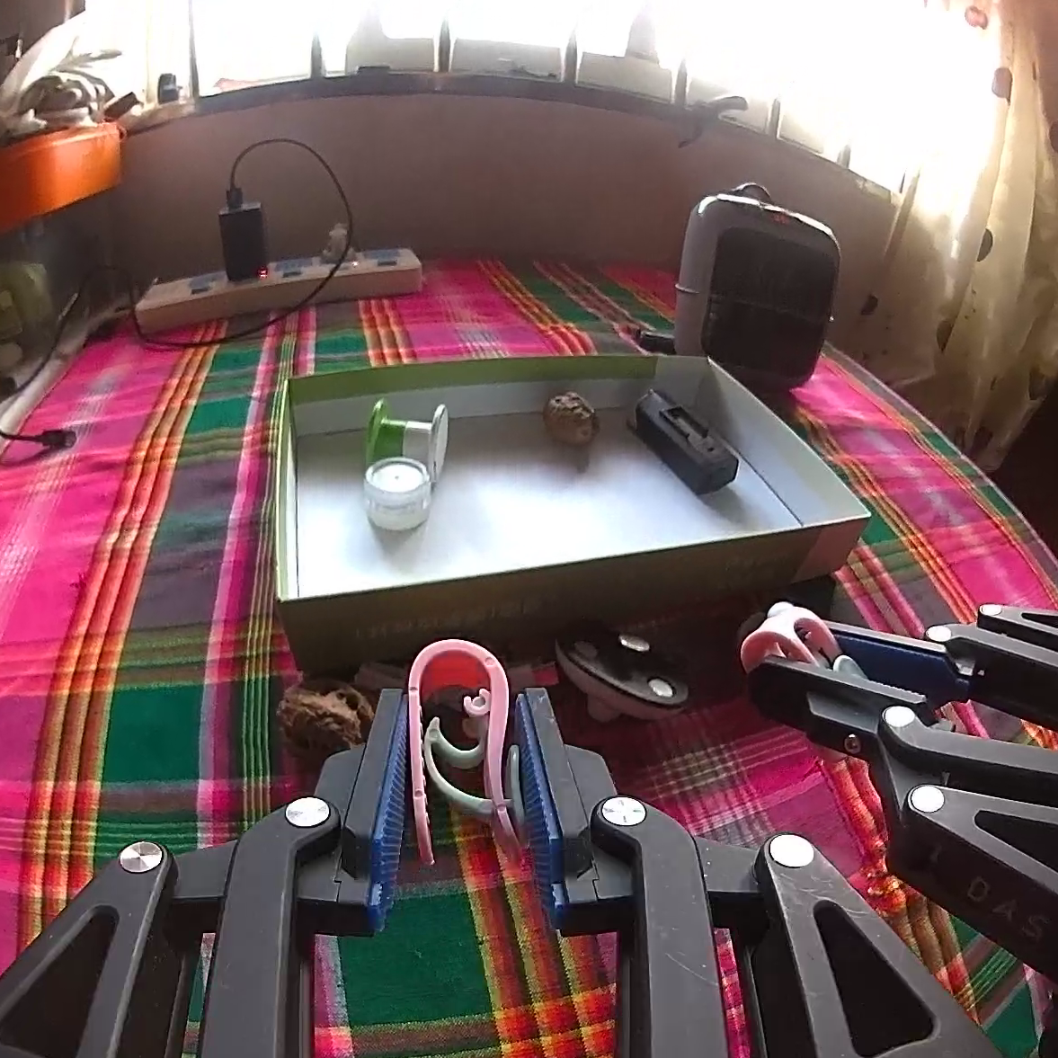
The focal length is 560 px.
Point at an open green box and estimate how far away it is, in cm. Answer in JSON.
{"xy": [507, 598], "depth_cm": 17.1}
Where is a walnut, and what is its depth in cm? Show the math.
Position in the image: (569, 415)
Edges: (549, 399), (590, 441)
Span in pixels = sqrt((590 - 549)**2 + (441 - 399)**2) = 59 px
Physical span ~ 2.9 cm
Distance = focal length * physical span / span in pixels = 560 * 2.9 / 59 = 27.5 cm
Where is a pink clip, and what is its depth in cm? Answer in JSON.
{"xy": [457, 671], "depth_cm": 12.2}
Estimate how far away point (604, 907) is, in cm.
6.5
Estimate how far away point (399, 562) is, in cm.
21.2
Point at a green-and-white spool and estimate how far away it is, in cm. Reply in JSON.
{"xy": [408, 433], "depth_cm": 23.4}
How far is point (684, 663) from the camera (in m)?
0.18
